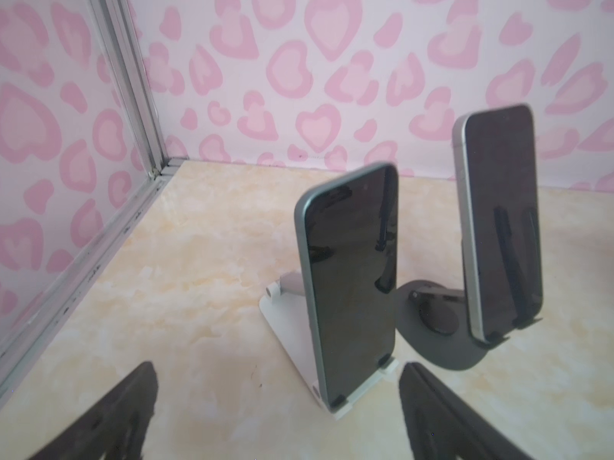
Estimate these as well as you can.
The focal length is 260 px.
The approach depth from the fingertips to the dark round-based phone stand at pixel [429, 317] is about 12 centimetres.
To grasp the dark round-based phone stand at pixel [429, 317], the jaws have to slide right.
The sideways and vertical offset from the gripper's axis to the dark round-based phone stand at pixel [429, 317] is 14 centimetres right and 9 centimetres down.
